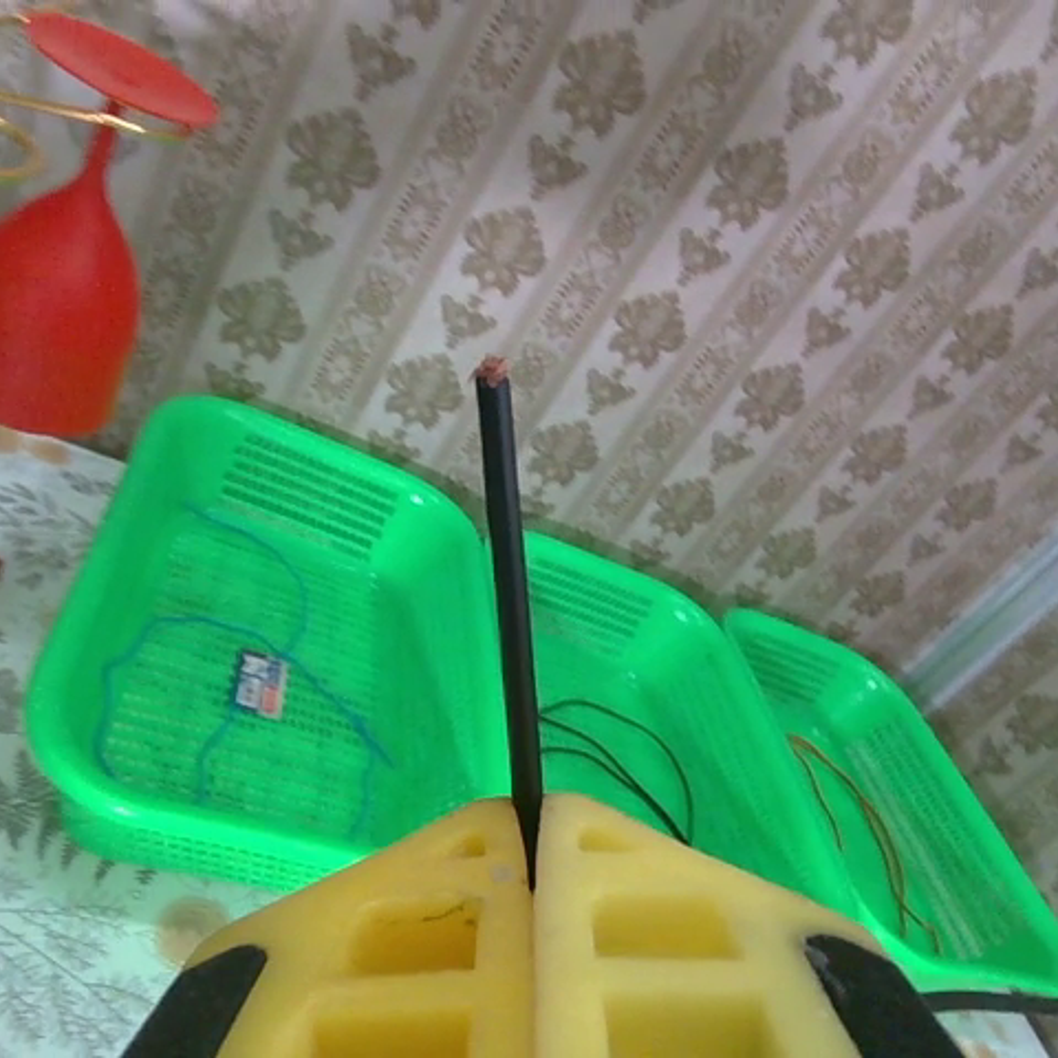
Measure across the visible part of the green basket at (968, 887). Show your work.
Actual size ≈ 38.0 cm
Opposite edges: (753, 610), (1005, 988)
Size in the image = √((1005 - 753)² + (988 - 610)²) = 454 px
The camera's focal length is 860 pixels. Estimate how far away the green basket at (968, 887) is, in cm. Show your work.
Depth = focal length × actual size / size in the image = 860 × 38.0 / 454 = 72.0 cm
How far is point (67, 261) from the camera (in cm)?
37.3
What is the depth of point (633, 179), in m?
0.642
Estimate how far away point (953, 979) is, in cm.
61.9
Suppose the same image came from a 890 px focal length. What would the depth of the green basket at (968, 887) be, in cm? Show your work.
Depth = focal length × actual size / size in the image = 890 × 38.0 / 454 = 74.5 cm
